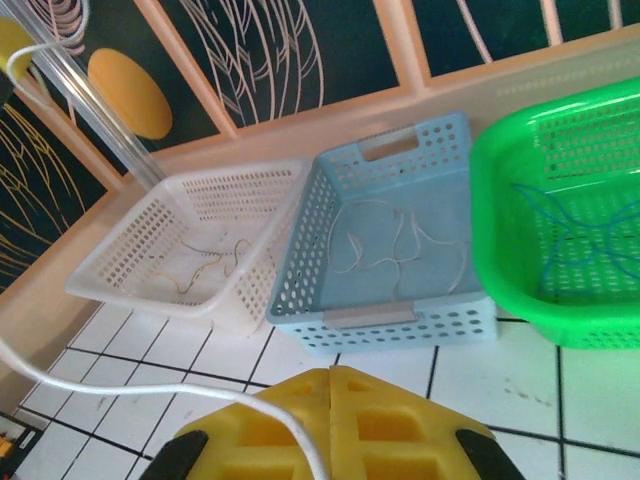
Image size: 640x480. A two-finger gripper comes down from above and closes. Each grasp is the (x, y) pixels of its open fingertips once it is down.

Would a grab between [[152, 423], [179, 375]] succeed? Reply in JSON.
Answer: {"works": true}

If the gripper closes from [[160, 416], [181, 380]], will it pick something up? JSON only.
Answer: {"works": true}

